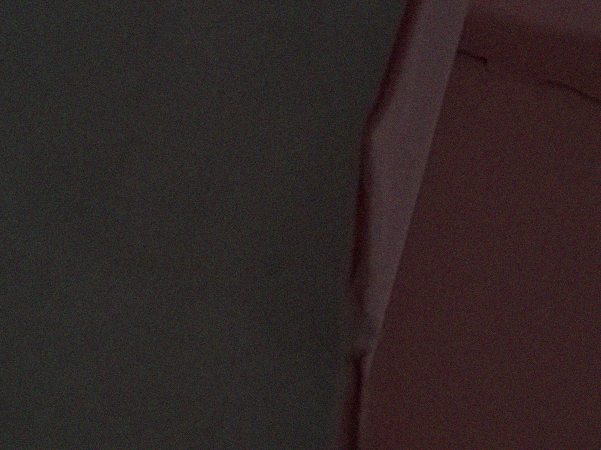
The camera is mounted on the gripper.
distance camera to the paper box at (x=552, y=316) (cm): 23.5
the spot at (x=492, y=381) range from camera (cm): 22.8
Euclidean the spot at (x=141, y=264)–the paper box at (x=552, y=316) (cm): 12.5
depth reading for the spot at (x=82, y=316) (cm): 22.8
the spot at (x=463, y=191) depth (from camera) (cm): 24.2
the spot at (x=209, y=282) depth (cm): 23.4
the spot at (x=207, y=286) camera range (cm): 23.3
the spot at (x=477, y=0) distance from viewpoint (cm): 23.3
